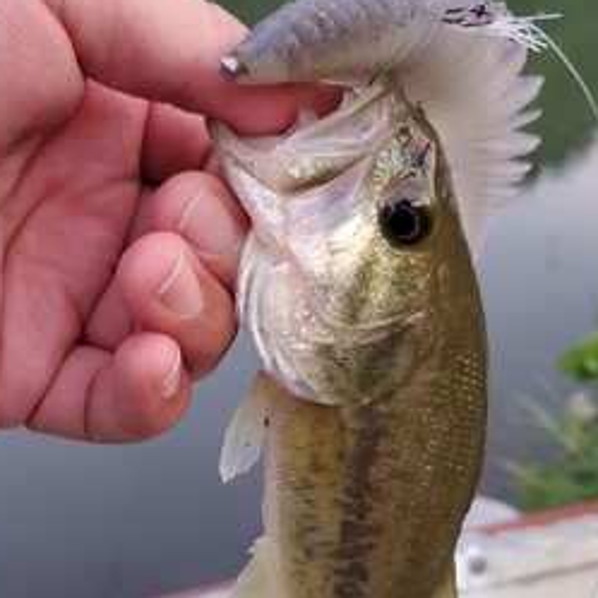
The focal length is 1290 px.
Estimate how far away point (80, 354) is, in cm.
39.8
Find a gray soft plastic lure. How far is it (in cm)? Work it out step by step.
Location: (423, 63)
Opposite edges: (286, 3), (536, 140)
Apparent size = √((536 - 286)² + (140 - 3)²) = 285 px
Real size ≈ 6.3 cm
Depth = focal length × real size / apparent size = 1290 × 6.3 / 285 = 28.5 cm
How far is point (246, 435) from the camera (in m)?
0.33
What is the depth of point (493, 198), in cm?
33.2
